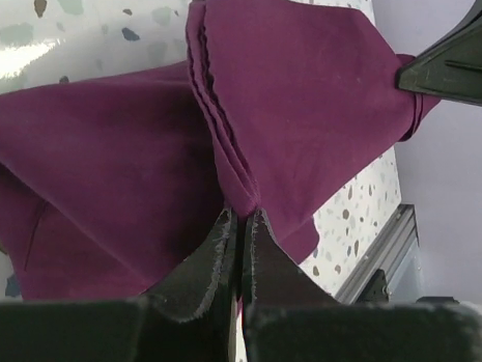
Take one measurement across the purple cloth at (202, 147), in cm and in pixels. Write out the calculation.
True span: about 27.7 cm
Opposite edges: (1, 241), (397, 57)
Span in pixels = sqrt((397 - 1)^2 + (241 - 57)^2) = 437 px
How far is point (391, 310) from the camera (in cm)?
3.3
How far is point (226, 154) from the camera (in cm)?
15.5
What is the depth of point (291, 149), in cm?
21.1
